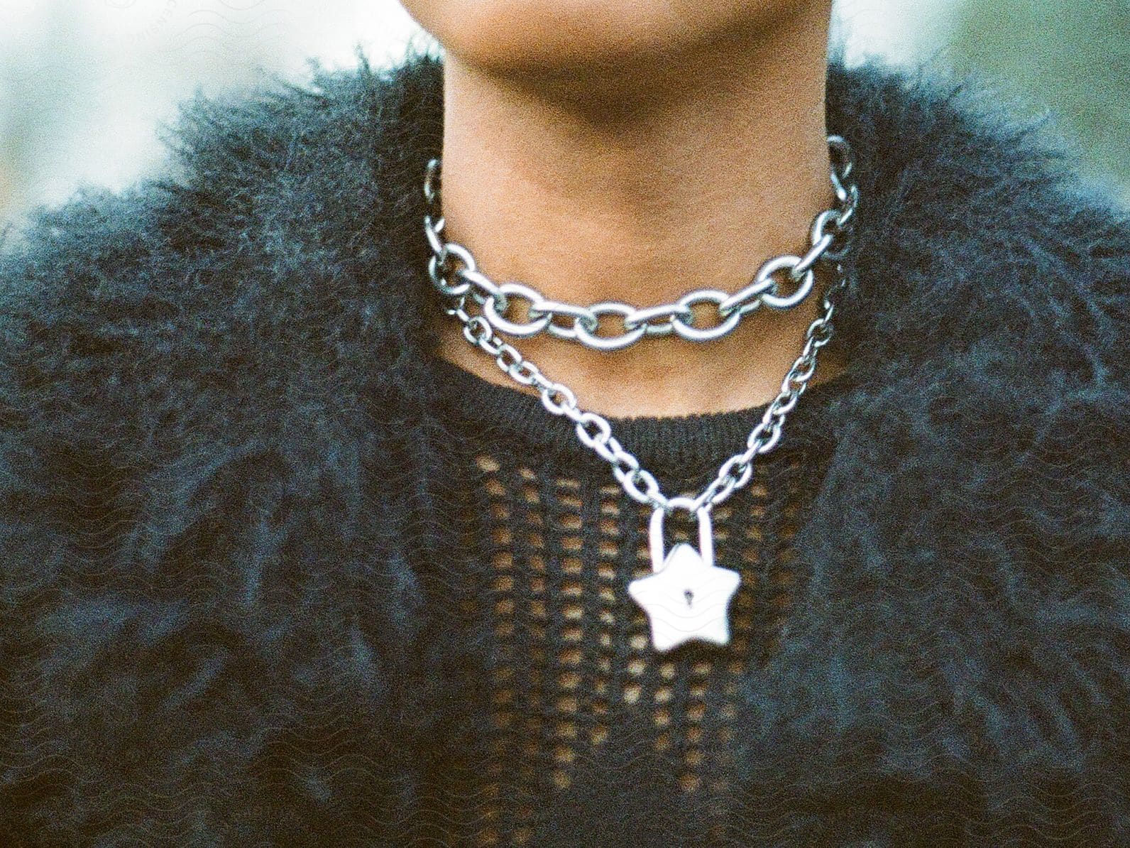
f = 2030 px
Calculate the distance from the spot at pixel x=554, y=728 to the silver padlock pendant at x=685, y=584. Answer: ~5.8 cm
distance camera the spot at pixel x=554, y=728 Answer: ~59.5 cm
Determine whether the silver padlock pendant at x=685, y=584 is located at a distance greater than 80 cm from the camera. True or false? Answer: False
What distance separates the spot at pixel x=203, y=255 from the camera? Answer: ~62.7 cm
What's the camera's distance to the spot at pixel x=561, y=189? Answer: ~63.0 cm
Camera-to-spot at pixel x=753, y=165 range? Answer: ~64.6 cm
